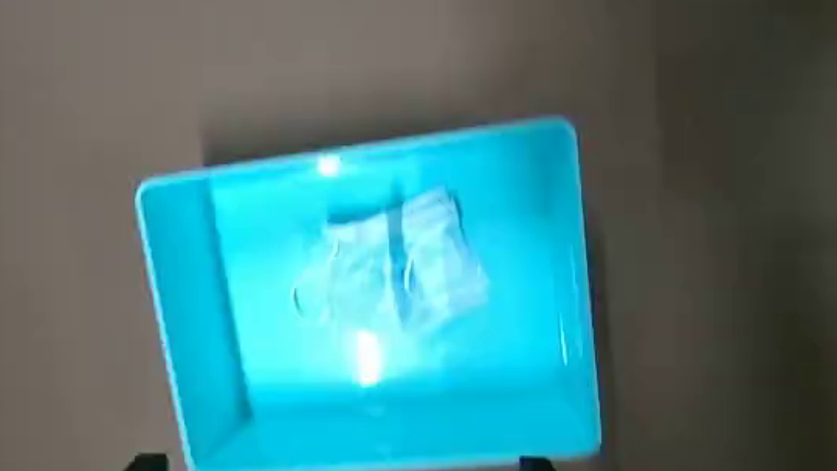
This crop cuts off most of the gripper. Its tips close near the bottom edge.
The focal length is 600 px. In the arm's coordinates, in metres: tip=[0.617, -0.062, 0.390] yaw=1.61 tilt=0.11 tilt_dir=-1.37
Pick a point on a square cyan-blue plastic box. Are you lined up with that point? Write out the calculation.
Square cyan-blue plastic box: at (191, 355)
Spot straight below the gripper: (423, 272)
Offset right in the picture ~ -0.186 m
Offset up in the picture ~ -0.064 m
Picture right, in the arm's axes = (cos(yaw), sin(yaw)) = (cos(1.61), sin(1.61)) = (-0.039, 0.999)
Picture up, in the arm's axes = (-sin(yaw), cos(yaw)) = (-0.999, -0.039)
Move = offset right * picture right + offset up * picture up = -0.186 * (-0.039, 0.999) + (-0.064) * (-0.999, -0.039) = (0.071, -0.183) m
Goal = tip + move = (0.617, -0.062) + (0.071, -0.183) = (0.688, -0.245) m
Length of the move = sqrt(0.071**2 + (-0.183)**2) = 0.196 m
Lined up (within 0.02 m)? 0.196 >= 0.02, so no
